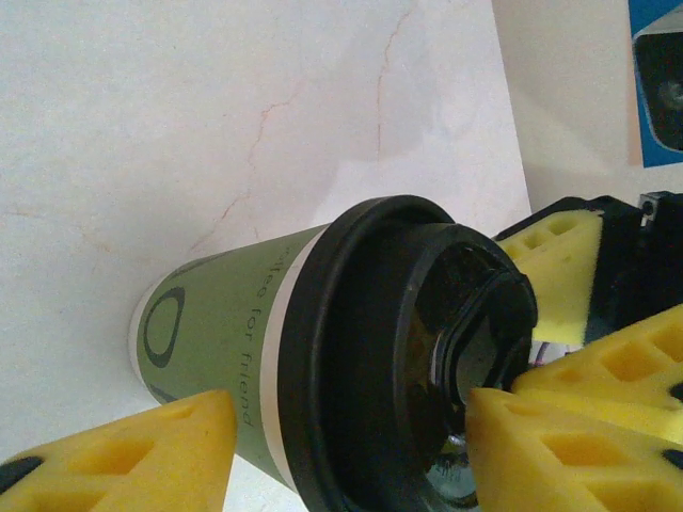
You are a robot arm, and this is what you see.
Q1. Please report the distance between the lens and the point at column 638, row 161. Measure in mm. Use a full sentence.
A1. The point at column 638, row 161 appears at a camera distance of 531 millimetres.

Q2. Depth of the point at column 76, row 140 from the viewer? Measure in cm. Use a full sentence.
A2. The point at column 76, row 140 appears at a camera distance of 15.2 centimetres.

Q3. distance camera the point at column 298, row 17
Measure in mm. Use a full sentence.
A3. Relative to the camera, the point at column 298, row 17 sits at a depth of 243 millimetres.

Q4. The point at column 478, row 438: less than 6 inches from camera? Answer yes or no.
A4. Yes.

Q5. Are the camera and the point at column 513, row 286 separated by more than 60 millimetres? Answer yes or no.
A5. Yes.

